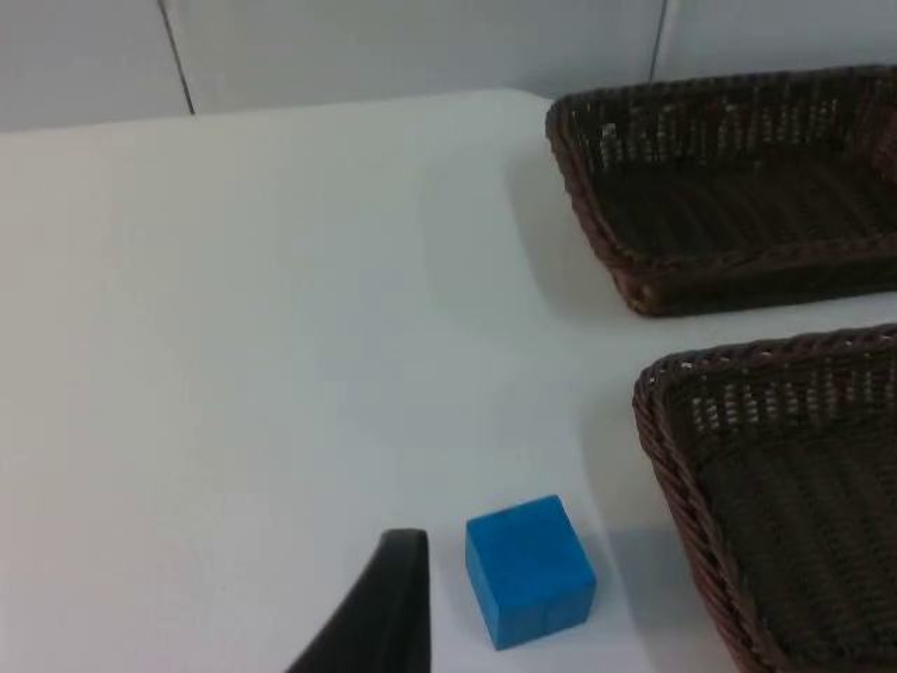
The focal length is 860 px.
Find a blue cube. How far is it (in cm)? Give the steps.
Location: (531, 569)
Opposite edges: (508, 507), (551, 633)
Size in pixels = √((551 − 508)² + (633 − 507)²) = 133 px
True size ≈ 6.5 cm
Distance = focal length × true size / size in pixels = 860 × 6.5 / 133 = 42.0 cm
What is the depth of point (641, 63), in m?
0.750
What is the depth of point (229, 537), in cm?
46.7
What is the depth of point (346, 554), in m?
0.460
